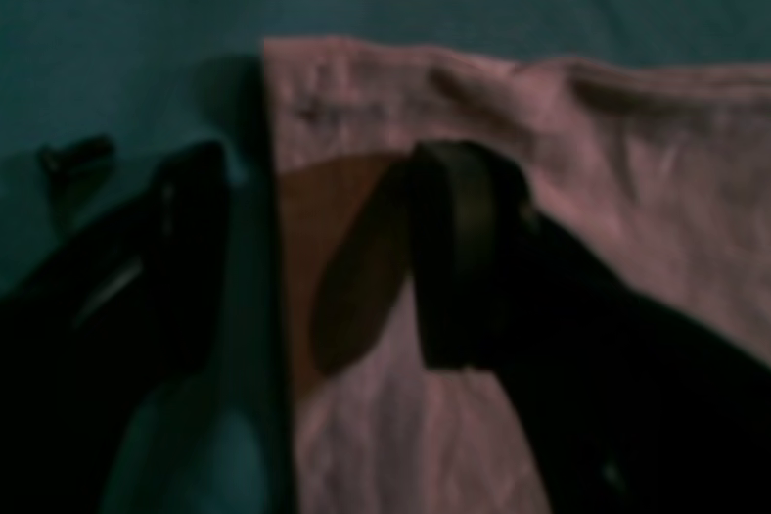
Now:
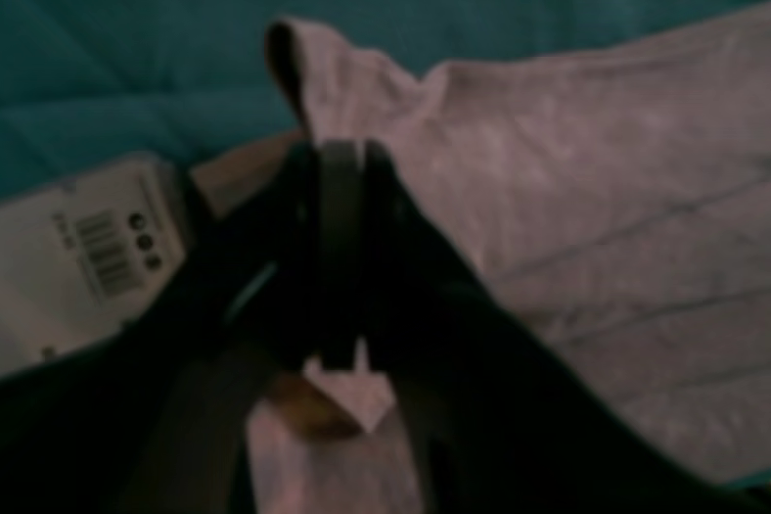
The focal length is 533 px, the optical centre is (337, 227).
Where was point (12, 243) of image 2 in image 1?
out of view
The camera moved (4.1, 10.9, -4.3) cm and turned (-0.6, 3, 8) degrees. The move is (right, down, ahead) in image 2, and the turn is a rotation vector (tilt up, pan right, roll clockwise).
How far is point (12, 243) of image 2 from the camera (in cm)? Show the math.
In image 1: out of view, so can't triangulate
Depth by eye ≈ 14.8 cm
